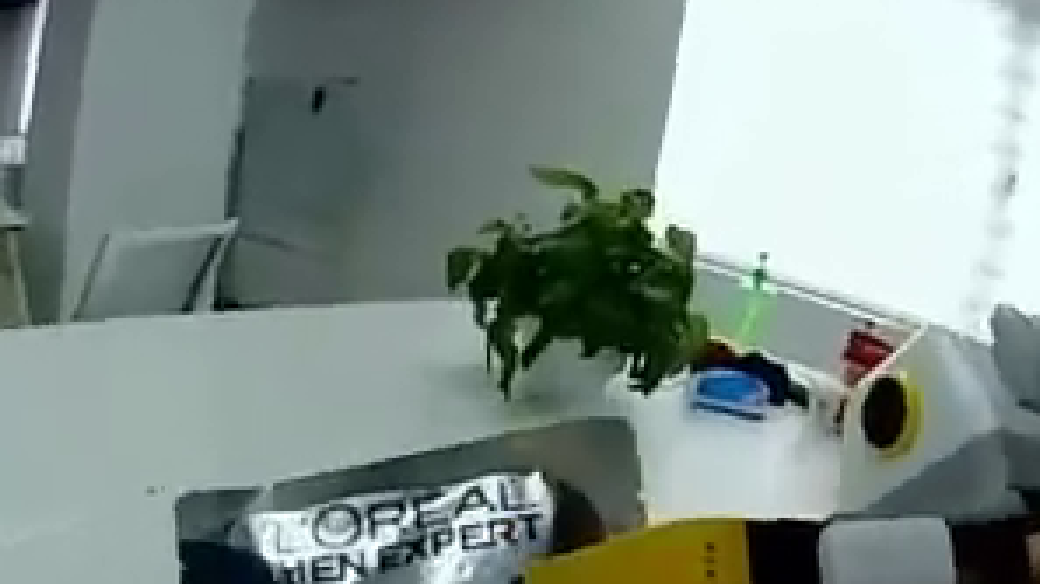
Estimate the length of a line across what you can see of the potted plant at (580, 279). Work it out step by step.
Real size ≈ 36.0 cm
Edges: (450, 283), (691, 277)
Apparent size = √((691 − 450)² + (283 − 277)²) = 241 px
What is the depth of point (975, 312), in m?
1.87
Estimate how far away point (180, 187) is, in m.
2.85
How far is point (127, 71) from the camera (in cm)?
247.3
